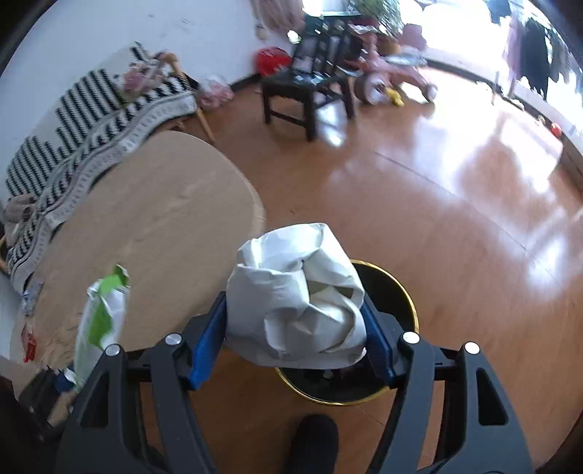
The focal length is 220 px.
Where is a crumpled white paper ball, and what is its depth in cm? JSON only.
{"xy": [295, 292], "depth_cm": 7.7}
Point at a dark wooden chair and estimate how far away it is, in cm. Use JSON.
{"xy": [310, 84], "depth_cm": 84.7}
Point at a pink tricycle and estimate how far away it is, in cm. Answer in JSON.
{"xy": [394, 77], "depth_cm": 113.6}
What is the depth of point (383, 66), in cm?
96.5
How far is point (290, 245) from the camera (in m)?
0.088
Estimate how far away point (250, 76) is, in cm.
174.7
